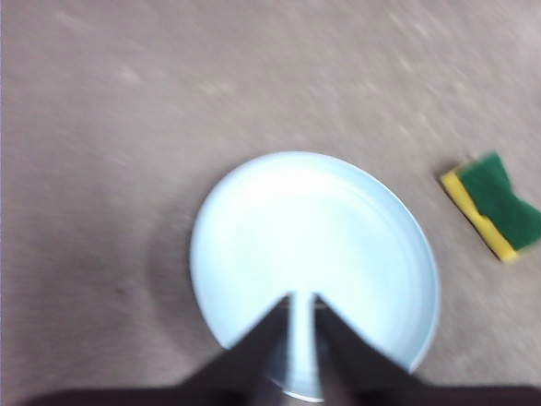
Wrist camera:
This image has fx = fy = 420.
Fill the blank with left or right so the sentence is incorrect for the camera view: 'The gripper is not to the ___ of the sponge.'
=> Left
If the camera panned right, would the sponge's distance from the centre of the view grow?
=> No
